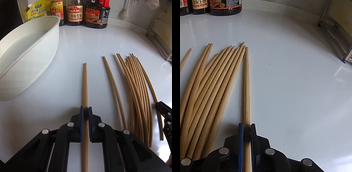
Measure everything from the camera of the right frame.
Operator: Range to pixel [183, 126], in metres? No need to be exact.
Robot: 0.10 metres
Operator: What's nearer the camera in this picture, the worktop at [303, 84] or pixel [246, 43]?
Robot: The worktop at [303, 84]
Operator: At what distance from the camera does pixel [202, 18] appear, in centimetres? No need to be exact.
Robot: 29 centimetres
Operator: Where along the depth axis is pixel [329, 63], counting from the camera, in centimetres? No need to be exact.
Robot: 24 centimetres
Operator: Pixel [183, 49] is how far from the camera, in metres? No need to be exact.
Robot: 0.18 metres
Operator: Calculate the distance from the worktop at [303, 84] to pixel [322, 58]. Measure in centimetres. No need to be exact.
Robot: 11 centimetres
